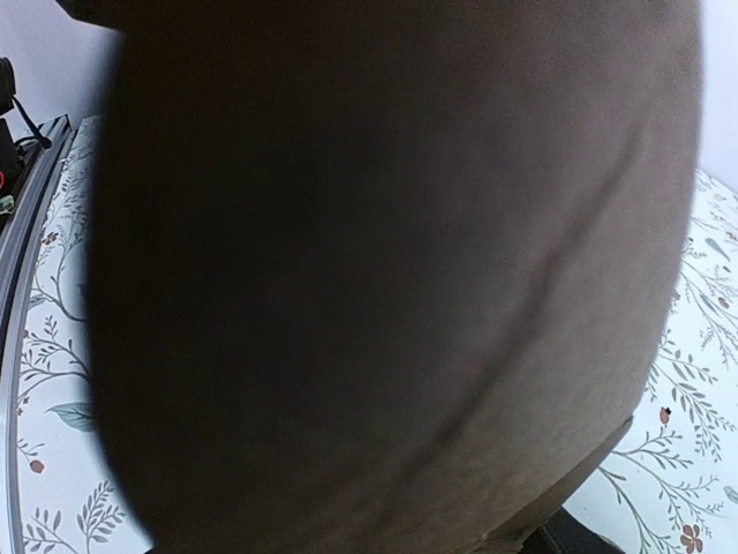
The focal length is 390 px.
<question>How much further from the camera does the spot at pixel (44, 332) appear to be than the spot at pixel (135, 502)?</question>
<answer>around 5.2 cm</answer>
<question>How much further from the camera does the spot at pixel (105, 102) appear to be than the spot at pixel (604, 481)?</question>
<answer>around 33.6 cm</answer>
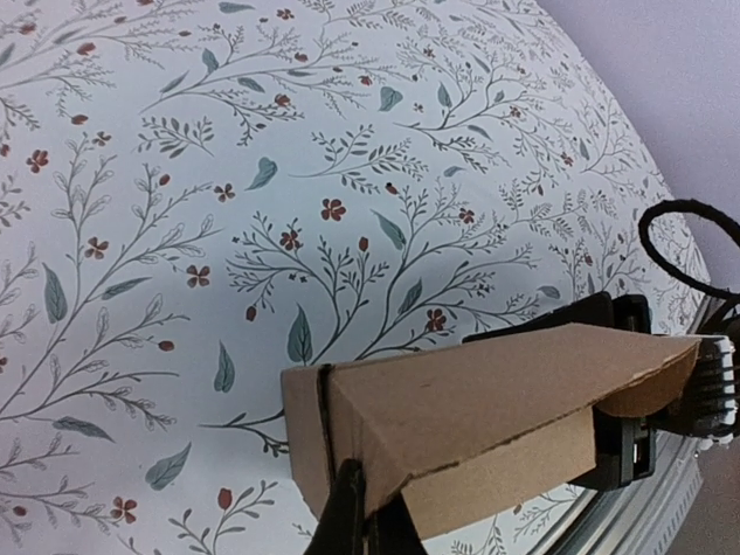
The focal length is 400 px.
<question>How much further from the camera does the spot at pixel (345, 271) appear to be than the spot at pixel (52, 467)?</question>
<answer>around 9.8 cm</answer>
<question>How much further from the camera does the spot at pixel (527, 22) appear to be than the spot at pixel (250, 331)?</question>
<answer>around 26.8 cm</answer>
